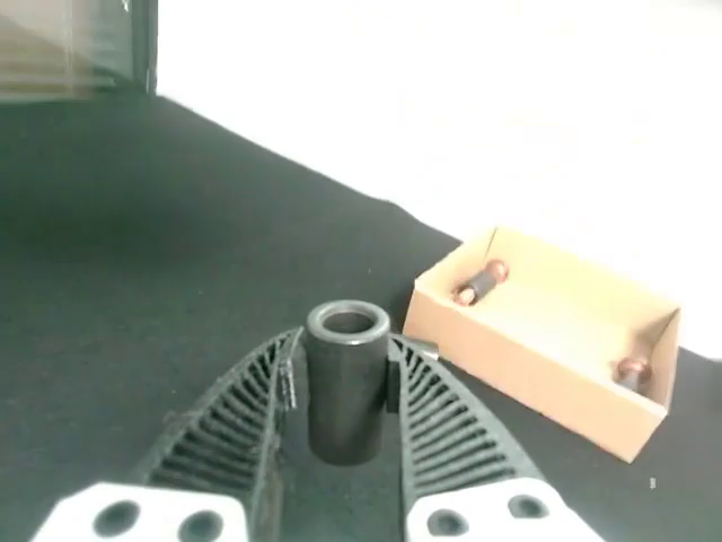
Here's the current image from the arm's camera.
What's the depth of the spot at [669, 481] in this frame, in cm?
30.5 cm
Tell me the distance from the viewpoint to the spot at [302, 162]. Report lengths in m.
0.622 m
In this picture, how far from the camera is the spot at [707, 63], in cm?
36.8 cm
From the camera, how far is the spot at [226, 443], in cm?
9.0 cm
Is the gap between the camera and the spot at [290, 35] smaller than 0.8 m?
Yes
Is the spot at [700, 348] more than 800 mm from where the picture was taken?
No
